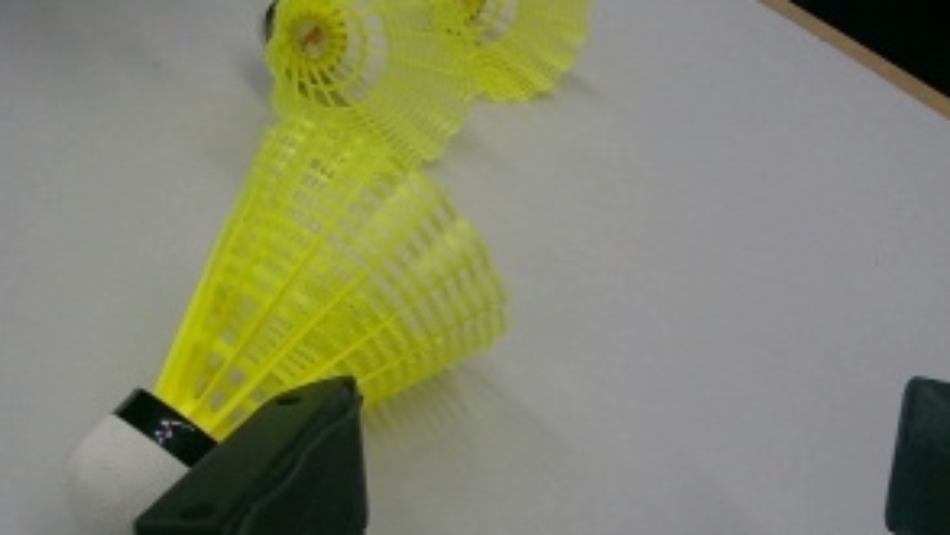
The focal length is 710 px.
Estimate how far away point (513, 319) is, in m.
0.195
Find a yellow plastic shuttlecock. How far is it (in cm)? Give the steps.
Location: (368, 47)
Edge pixels: (273, 72), (468, 72)
Size in the image = 468 - 273 = 195 px
Real size ≈ 6.2 cm
Distance = focal length * real size / size in the image = 710 * 6.2 / 195 = 22.6 cm
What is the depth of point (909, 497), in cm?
9.1
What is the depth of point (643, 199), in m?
0.252
